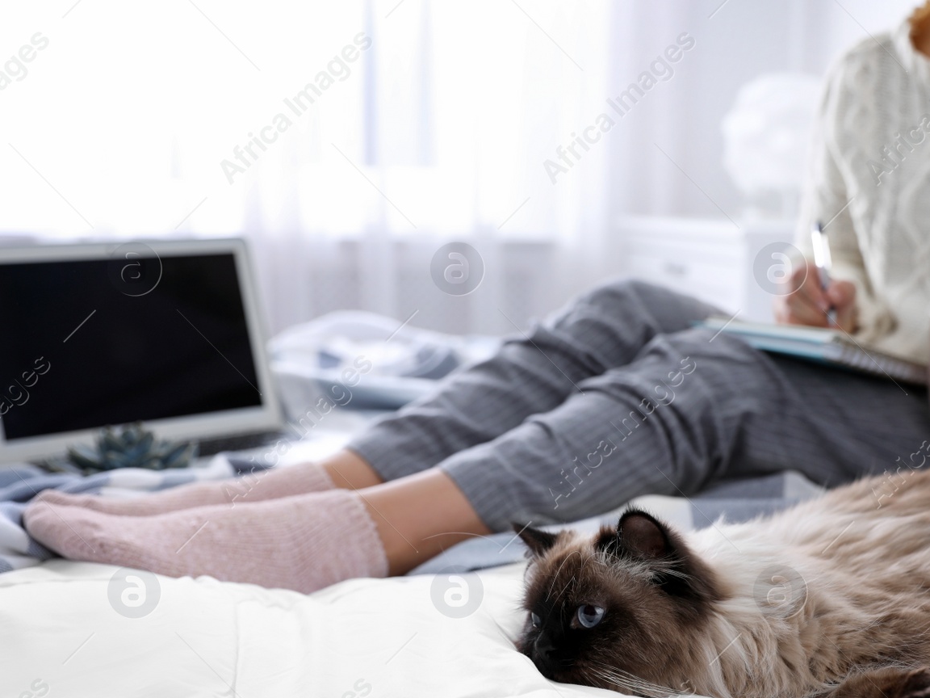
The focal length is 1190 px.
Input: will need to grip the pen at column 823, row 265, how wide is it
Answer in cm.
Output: 1.1 centimeters
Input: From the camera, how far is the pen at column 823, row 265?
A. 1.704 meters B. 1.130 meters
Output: B
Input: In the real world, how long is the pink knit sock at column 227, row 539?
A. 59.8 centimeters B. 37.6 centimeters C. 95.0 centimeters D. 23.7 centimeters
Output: D
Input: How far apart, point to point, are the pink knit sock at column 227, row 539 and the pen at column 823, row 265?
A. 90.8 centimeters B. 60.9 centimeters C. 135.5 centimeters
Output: B
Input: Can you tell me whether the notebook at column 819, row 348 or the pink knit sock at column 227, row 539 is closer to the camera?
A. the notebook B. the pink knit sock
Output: B
